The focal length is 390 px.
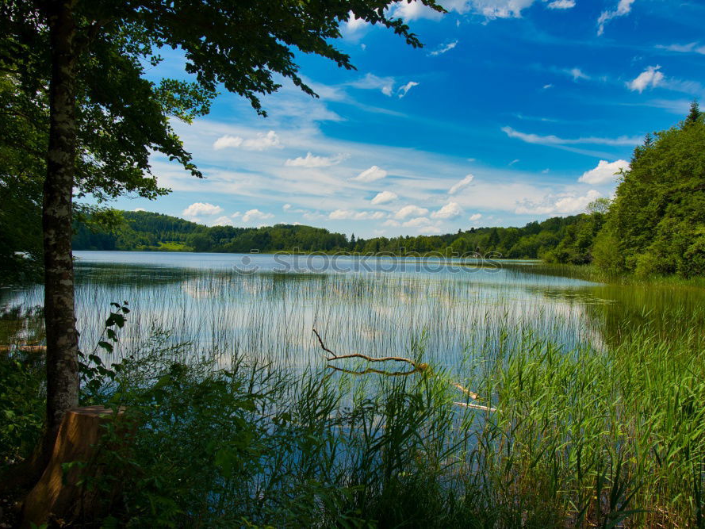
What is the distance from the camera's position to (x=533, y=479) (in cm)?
360

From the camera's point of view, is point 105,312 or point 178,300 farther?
point 178,300

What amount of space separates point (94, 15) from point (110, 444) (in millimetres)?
2559

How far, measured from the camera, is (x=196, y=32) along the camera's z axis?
9.51 feet

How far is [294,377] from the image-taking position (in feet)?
20.8

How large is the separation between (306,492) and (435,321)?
29.4 ft

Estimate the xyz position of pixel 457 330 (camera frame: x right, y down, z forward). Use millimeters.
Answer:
(2731, 1715, 9914)

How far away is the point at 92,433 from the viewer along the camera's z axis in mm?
2385

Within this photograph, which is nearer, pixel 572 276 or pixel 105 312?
pixel 105 312

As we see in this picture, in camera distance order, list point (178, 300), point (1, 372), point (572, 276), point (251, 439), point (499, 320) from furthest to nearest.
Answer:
point (572, 276)
point (178, 300)
point (499, 320)
point (1, 372)
point (251, 439)

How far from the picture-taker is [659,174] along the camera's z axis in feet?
101

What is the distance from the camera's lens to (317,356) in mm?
7794

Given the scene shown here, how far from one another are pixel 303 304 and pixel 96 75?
10160 millimetres

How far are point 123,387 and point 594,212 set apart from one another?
67091 mm

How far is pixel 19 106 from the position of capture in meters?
5.93

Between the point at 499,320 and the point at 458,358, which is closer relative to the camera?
the point at 458,358

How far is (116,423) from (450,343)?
7590mm

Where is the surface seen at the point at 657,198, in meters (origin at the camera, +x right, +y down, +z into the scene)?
(23.60, -5.06, 28.87)

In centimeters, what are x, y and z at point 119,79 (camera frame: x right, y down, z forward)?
(-237, -188, 404)

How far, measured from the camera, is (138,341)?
27.9ft

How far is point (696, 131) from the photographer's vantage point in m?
27.5

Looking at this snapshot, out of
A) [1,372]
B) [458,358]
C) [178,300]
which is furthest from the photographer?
[178,300]

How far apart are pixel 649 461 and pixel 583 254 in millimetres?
63039
